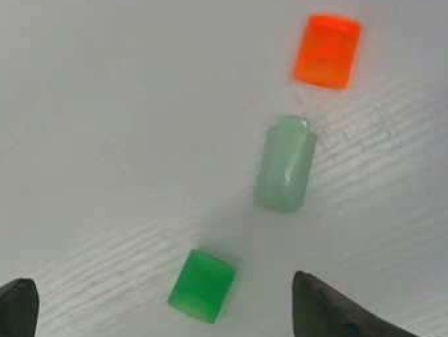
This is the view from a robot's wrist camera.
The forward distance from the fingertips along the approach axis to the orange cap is 144 millimetres.
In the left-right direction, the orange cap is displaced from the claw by 77 millimetres right.
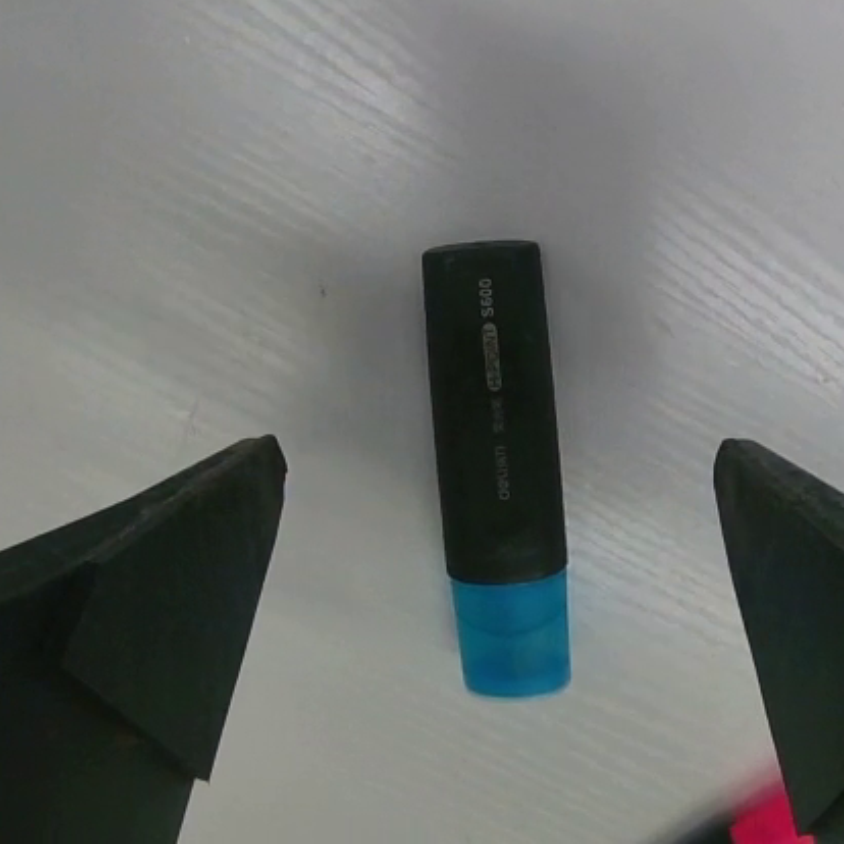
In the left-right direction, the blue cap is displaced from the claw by 2 millimetres right.
